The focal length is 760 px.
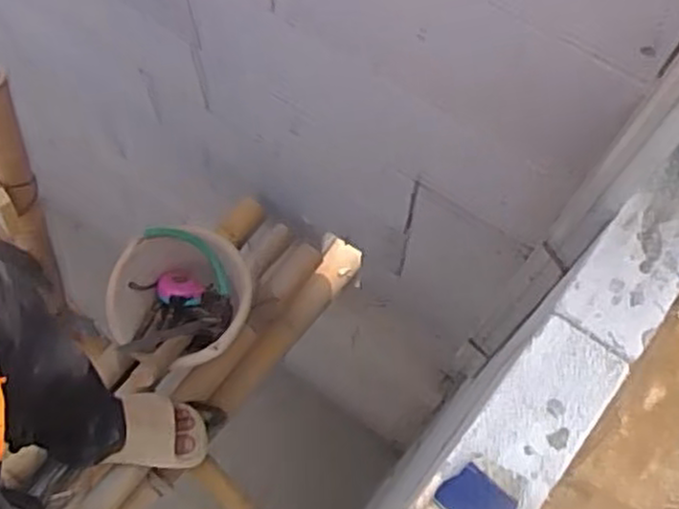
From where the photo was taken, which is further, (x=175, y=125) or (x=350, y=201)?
(x=175, y=125)

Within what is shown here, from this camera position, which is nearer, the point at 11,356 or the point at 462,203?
the point at 11,356

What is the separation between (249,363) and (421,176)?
24.24 inches

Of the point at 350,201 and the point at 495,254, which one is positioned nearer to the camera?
the point at 495,254

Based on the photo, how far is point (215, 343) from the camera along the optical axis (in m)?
1.292

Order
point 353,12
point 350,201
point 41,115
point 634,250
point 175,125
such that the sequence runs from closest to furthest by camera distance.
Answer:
1. point 634,250
2. point 353,12
3. point 350,201
4. point 175,125
5. point 41,115

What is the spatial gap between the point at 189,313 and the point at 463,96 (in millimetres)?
779

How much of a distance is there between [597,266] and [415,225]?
59.7 cm

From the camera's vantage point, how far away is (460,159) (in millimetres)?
965

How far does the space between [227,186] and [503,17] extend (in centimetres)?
98.8

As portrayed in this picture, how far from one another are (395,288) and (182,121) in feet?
1.802

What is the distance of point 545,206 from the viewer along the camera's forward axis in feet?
3.003

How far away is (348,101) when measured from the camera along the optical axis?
102.2cm

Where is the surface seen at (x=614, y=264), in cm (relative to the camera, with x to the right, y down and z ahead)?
(22.5, 0.8, 63.3)

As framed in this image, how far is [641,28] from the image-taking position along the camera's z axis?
638 mm

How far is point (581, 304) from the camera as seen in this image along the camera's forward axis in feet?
2.031

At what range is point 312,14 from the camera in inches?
35.79

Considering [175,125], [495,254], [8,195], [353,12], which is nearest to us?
[353,12]

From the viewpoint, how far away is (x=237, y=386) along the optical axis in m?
1.476

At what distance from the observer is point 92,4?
1.377 metres

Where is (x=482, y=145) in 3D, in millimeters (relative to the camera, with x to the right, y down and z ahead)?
(168, -128, 903)

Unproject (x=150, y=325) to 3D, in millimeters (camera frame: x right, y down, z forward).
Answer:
(-351, 133, 1396)

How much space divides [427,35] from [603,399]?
0.420 metres
